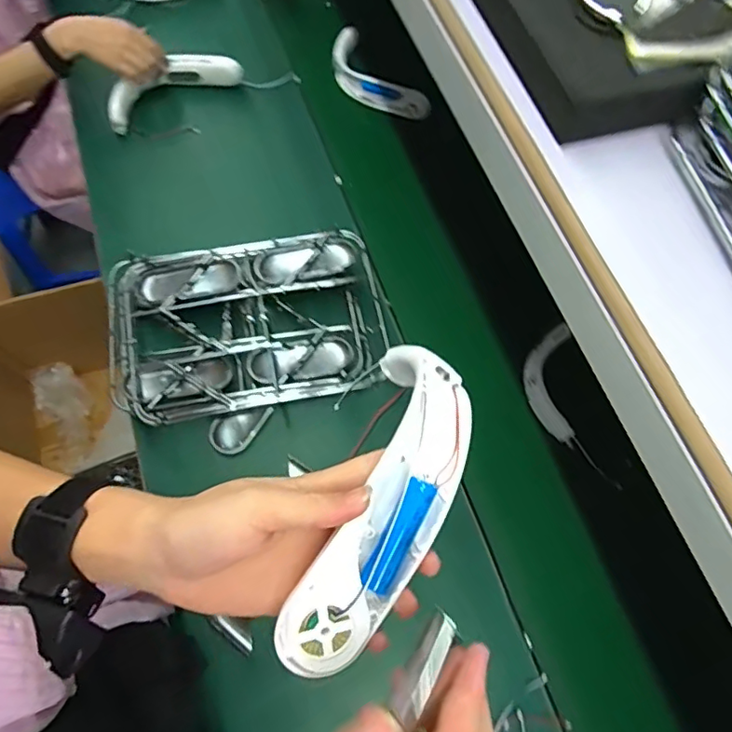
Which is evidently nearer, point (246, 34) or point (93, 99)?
point (93, 99)

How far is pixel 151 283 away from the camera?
28.87 inches

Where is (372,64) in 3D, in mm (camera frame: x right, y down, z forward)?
(12, -583, 1045)

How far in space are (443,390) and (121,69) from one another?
2.770 ft

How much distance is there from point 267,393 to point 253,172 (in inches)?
24.24

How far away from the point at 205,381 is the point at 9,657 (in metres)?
0.525

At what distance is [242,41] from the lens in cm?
111.3

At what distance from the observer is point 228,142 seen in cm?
103.5

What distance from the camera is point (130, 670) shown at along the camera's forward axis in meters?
0.392

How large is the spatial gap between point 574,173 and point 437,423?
7.36 inches

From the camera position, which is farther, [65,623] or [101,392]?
[101,392]

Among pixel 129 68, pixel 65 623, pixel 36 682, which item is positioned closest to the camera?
pixel 36 682

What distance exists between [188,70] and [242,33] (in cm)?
23.5

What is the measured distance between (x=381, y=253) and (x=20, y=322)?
0.857m

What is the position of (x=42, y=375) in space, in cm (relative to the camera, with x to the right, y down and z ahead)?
(-83.7, 2.5, 139.7)

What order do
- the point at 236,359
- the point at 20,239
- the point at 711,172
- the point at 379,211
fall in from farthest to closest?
1. the point at 20,239
2. the point at 379,211
3. the point at 236,359
4. the point at 711,172

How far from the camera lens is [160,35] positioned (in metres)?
1.071

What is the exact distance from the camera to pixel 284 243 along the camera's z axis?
75.3 cm

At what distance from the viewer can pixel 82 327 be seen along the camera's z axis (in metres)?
1.348

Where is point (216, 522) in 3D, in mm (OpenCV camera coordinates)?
(-74, 78, 269)

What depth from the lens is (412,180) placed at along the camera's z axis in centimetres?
108.5

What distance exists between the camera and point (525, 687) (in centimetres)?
63.1

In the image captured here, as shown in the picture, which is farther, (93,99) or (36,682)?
(93,99)
